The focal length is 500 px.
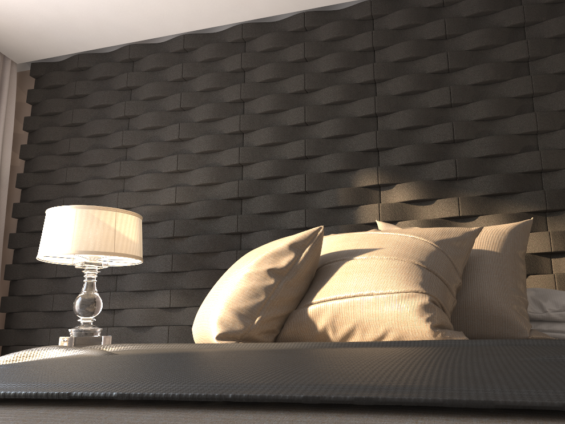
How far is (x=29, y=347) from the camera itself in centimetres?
317

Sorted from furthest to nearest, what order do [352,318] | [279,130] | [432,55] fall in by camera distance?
1. [279,130]
2. [432,55]
3. [352,318]

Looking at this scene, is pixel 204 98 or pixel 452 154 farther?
pixel 204 98

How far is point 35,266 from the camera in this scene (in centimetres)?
333

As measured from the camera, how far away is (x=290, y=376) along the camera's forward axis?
2.21ft

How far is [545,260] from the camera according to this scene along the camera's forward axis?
2245 mm

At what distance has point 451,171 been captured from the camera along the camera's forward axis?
8.05 feet

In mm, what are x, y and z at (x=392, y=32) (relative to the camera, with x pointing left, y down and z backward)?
(-617, -1005, -2750)

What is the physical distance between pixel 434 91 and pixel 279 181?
0.97 meters

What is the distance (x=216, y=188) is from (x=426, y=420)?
8.31 ft

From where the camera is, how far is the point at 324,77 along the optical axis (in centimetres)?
284

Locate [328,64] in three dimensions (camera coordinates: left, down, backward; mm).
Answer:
(-263, -840, -2838)

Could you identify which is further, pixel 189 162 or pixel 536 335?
pixel 189 162

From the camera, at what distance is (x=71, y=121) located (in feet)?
11.2

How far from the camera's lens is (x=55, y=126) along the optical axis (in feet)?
11.5

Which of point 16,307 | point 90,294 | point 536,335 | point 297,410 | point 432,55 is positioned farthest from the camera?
point 16,307

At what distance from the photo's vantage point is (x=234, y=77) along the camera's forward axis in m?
3.08

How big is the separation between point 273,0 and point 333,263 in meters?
1.90

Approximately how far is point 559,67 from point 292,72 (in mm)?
1432

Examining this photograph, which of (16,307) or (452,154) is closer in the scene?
(452,154)

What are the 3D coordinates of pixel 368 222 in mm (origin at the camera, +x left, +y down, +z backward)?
(-444, 53, -2566)

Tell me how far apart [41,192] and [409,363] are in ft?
10.4

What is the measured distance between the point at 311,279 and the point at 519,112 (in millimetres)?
1534
